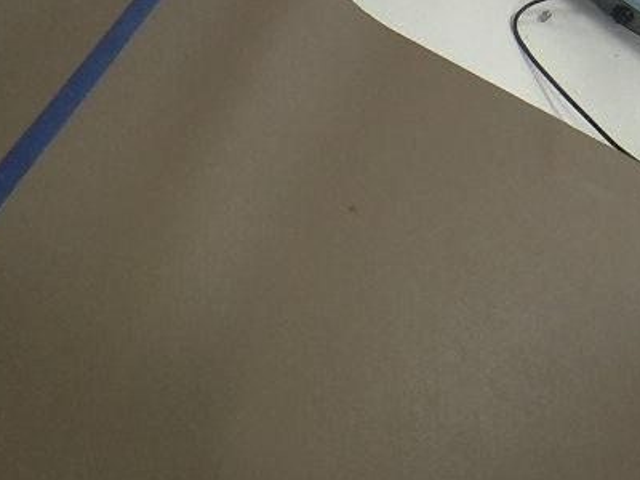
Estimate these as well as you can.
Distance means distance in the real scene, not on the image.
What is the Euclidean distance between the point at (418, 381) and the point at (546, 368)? 6.0 centimeters
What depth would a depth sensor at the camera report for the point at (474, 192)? 34.2 centimeters
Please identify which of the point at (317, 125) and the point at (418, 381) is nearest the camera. the point at (418, 381)
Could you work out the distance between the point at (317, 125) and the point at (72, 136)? 10.6 centimeters
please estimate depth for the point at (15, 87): 28.3 centimeters
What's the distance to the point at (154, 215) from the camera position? 27.6 centimeters
